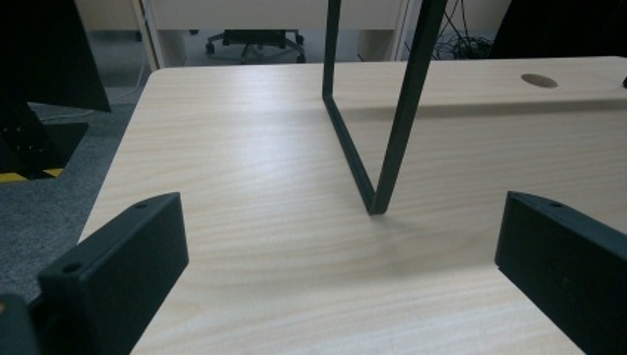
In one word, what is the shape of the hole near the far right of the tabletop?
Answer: Round
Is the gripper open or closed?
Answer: It is open.
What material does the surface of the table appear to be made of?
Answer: Light-coloured wood or wood laminate
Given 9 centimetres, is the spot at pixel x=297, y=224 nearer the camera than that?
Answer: no
